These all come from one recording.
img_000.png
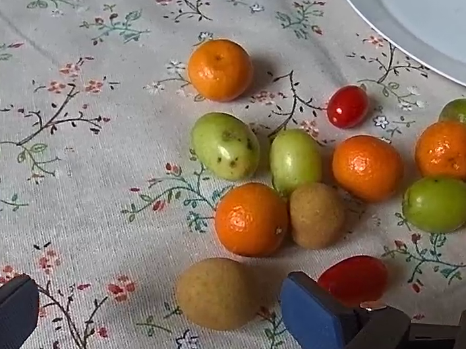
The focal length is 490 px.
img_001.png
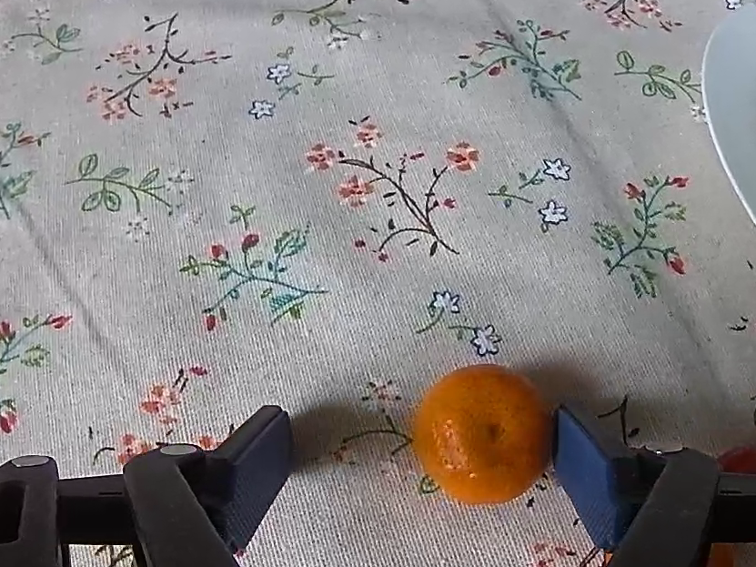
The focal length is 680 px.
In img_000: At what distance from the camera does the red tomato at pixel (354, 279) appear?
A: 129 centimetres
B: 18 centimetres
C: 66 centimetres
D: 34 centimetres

B

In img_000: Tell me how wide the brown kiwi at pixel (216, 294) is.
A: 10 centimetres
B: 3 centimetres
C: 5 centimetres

B

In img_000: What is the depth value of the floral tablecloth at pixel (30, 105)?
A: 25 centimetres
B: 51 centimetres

A

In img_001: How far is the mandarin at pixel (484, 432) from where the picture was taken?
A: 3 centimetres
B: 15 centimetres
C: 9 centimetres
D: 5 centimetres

B

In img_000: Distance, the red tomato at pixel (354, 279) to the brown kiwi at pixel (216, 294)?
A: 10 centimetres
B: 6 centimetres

B

